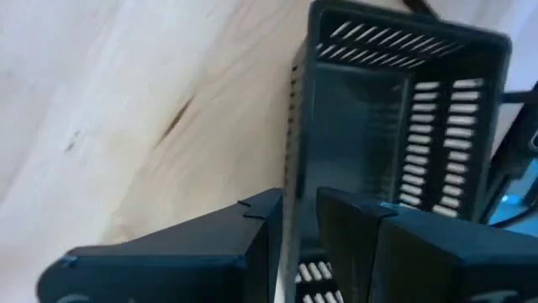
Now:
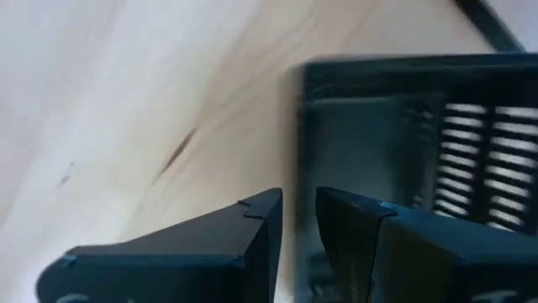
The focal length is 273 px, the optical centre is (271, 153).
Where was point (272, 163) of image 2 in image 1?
[262, 130]
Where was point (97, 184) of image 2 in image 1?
[101, 149]
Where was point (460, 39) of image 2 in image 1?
hidden
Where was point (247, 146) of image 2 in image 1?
[239, 113]
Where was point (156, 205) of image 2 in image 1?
[157, 171]
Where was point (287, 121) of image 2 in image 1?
[274, 91]
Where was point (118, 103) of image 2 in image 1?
[122, 71]
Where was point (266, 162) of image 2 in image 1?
[256, 129]
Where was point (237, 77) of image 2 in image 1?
[229, 51]
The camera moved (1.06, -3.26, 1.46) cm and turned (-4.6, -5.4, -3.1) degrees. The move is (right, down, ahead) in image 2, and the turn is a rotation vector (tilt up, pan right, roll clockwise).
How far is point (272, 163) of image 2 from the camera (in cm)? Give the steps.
Same point in image 1: (262, 130)
Lens distortion: small
Without the rotation = (262, 130) rotated by (4.6, 5.4, 3.1) degrees = (290, 108)
Disparity in y = 108 - 163 = -55 px
Pixels from centre = 108 - 153 = -45 px
Depth = (focal length * move down - pixels from centre * move ahead) / disparity = (273 * (-3.26) - (-45) * 1.46) / (-55) = (-889.98 - (-65.7)) / (-55) = -824.28 / (-55) = 15.0 cm
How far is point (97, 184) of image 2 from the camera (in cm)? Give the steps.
Same point in image 1: (101, 149)
Lens distortion: small
Without the rotation = (101, 149) rotated by (4.6, 5.4, 3.1) degrees = (135, 120)
Disparity in y = 120 - 184 = -64 px
Pixels from centre = 120 - 153 = -33 px
Depth = (focal length * move down - pixels from centre * move ahead) / disparity = (273 * (-3.26) - (-33) * 1.46) / (-64) = (-889.98 - (-48.18)) / (-64) = -841.8 / (-64) = 13.2 cm
